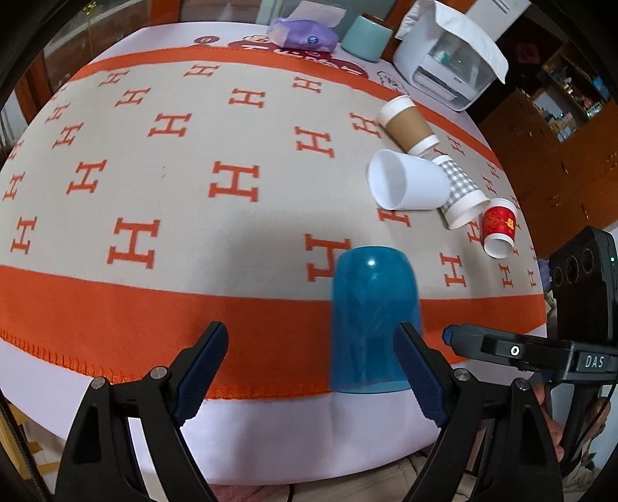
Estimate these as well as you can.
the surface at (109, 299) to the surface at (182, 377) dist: 13 centimetres
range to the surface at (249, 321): 17 centimetres
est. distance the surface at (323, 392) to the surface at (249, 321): 8 centimetres
